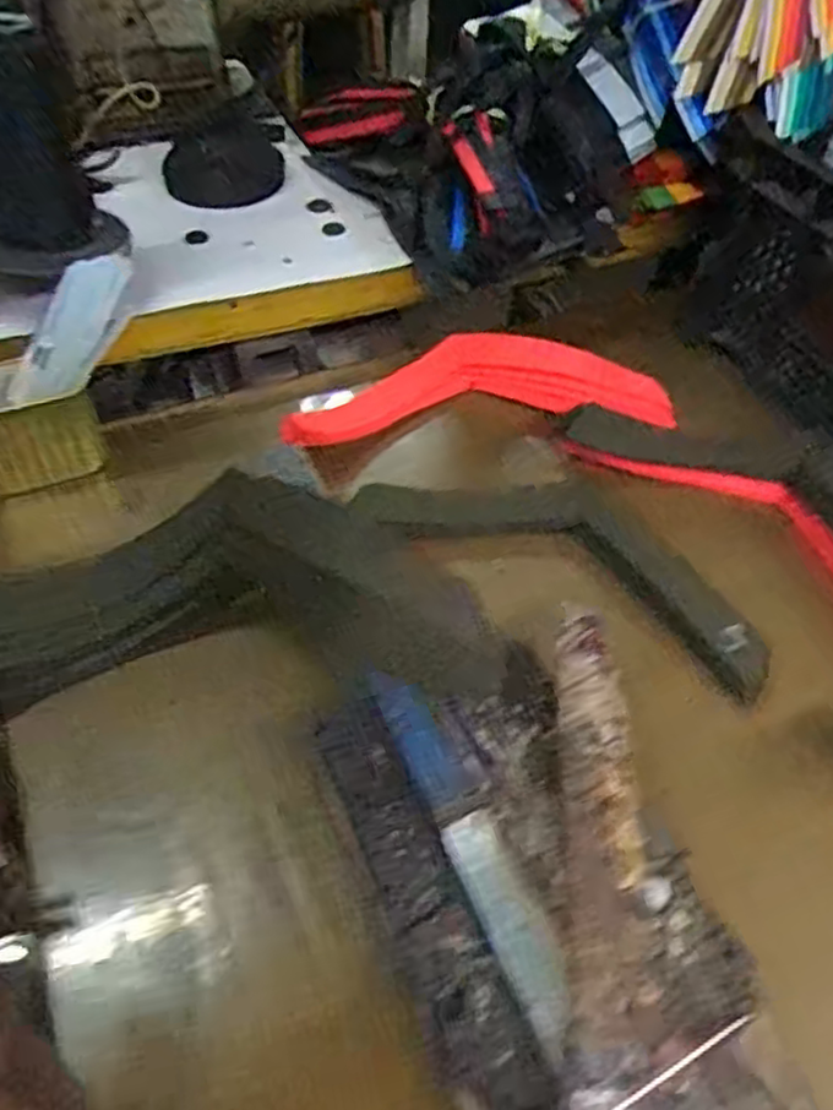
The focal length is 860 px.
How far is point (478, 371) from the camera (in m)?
0.77
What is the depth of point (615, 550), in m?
0.65
